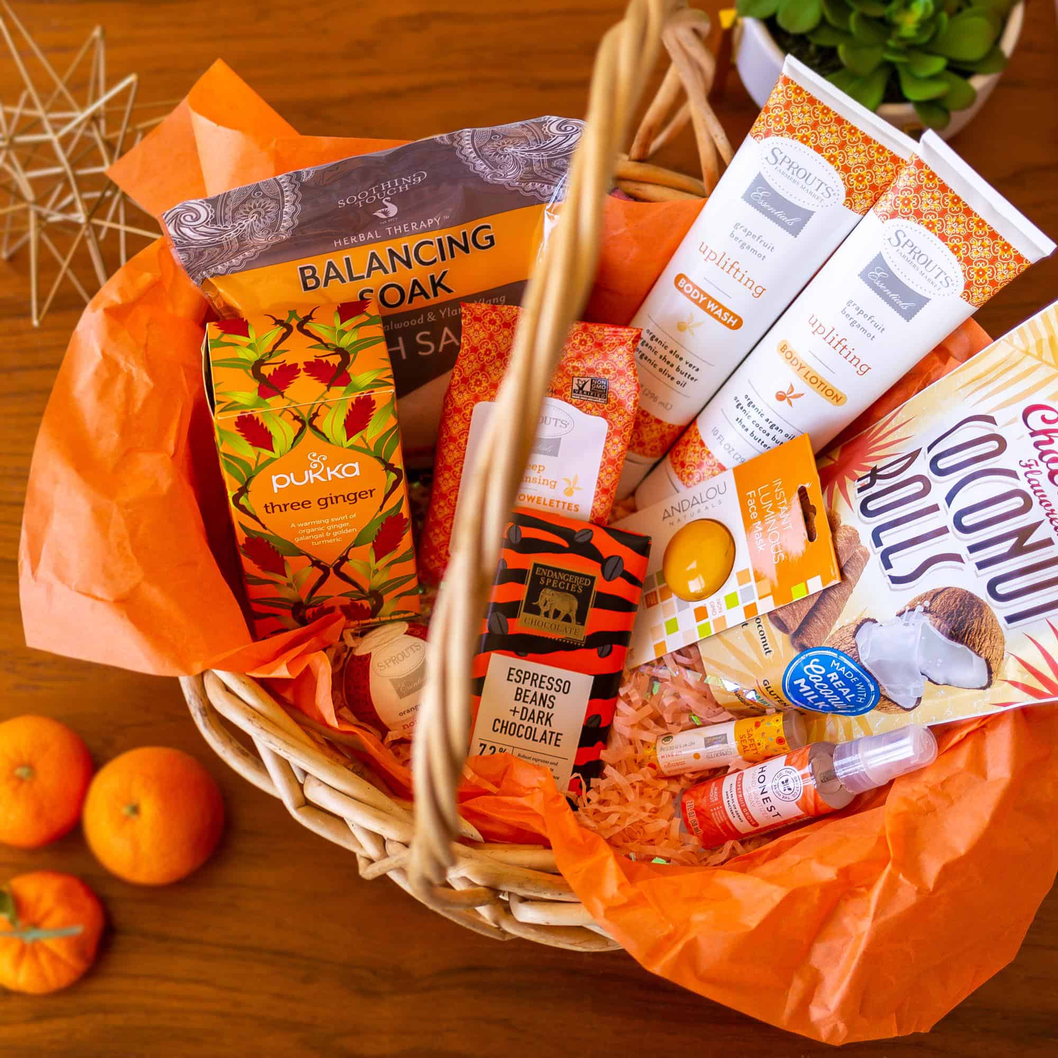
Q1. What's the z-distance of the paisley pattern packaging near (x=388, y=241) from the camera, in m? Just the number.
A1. 0.637

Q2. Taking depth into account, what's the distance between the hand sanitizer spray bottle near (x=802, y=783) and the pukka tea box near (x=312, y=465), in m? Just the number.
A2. 0.256

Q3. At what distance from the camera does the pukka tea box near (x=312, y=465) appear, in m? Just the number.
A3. 0.616

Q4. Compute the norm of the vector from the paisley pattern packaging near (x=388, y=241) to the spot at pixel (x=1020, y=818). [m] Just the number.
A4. 0.376

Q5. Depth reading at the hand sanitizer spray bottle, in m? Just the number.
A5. 0.603

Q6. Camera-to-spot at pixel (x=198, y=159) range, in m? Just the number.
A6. 0.664

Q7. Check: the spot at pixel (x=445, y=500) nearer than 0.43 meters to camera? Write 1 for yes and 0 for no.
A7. 0

